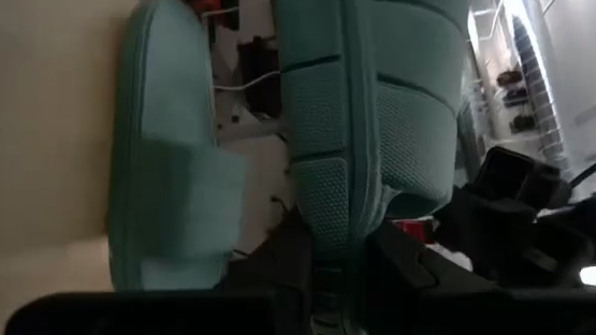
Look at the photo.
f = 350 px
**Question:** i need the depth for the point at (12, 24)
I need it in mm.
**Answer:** 185mm.

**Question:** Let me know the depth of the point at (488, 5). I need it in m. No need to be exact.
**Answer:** 3.93m.

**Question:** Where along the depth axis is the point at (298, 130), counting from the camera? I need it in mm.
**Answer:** 90mm.

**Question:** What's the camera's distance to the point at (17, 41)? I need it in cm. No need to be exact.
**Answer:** 19cm.

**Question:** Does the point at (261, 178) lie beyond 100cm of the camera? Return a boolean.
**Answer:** True

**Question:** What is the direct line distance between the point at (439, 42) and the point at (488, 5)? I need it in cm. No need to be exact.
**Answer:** 476cm.

